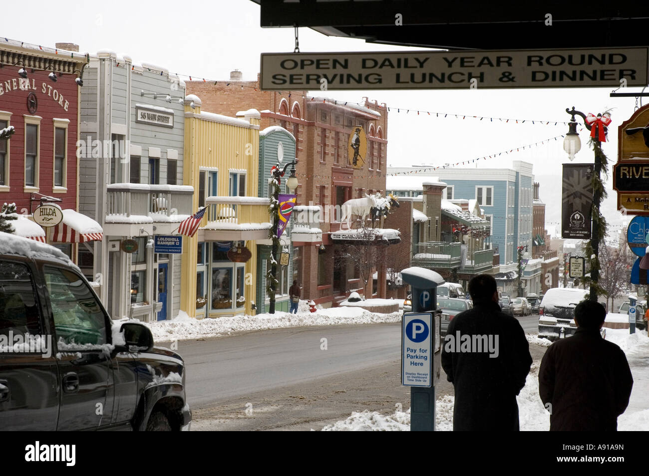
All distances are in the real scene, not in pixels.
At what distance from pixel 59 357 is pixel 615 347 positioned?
11.7ft

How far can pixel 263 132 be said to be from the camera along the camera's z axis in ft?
106

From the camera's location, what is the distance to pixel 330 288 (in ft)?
132

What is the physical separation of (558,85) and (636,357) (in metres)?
14.4

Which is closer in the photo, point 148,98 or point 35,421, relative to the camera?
point 35,421

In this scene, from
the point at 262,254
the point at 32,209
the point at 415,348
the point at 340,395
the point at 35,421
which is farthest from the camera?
the point at 262,254

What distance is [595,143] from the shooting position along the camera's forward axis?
17.2 meters

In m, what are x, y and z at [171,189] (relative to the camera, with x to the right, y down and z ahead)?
(-4.65, -1.48, 24.81)

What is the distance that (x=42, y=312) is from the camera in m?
4.75

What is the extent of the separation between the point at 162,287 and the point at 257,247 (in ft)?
21.4

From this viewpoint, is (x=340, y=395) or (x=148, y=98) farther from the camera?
(x=148, y=98)

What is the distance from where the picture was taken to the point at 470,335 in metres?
5.60

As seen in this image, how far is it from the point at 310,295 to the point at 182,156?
1248cm

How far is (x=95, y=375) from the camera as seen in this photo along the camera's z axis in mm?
5148

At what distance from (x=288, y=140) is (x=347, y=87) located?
28473 millimetres

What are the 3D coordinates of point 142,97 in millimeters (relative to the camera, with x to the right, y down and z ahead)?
(-5570, -4317, 25016)

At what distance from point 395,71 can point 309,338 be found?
57.1ft

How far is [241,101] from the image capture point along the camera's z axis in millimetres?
34062

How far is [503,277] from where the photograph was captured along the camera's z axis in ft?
222

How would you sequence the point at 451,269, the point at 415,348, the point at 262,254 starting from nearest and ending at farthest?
the point at 415,348 → the point at 262,254 → the point at 451,269

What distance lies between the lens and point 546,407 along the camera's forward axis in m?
6.07

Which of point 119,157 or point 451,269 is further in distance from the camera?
point 451,269

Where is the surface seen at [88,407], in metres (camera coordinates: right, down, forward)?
(-1.45, 1.04, 5.03)
